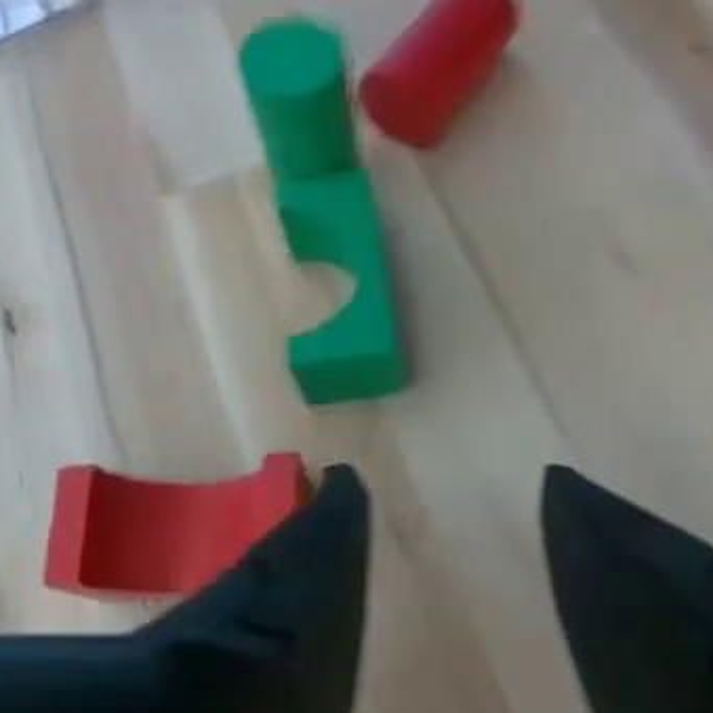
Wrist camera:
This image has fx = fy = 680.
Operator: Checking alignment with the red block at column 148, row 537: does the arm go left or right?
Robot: left
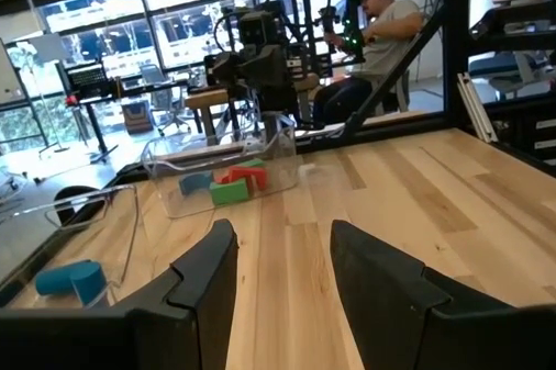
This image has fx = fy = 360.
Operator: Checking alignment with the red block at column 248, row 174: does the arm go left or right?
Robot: left
